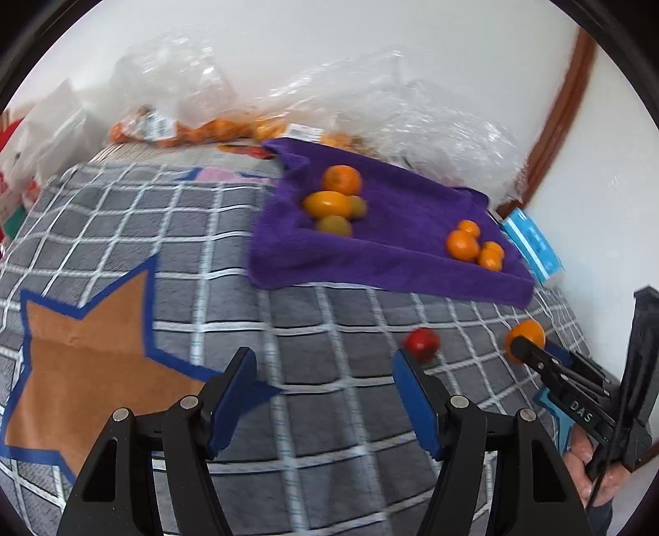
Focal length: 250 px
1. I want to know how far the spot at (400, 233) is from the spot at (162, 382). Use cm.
approximately 25.0 centimeters
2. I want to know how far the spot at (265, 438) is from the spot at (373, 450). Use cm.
approximately 5.5 centimeters
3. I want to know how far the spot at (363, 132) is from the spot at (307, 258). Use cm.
approximately 32.7 centimeters
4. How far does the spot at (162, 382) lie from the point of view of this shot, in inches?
approximately 4.0 inches
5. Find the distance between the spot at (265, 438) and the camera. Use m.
approximately 0.100 meters
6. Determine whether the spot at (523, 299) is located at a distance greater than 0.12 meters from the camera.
yes
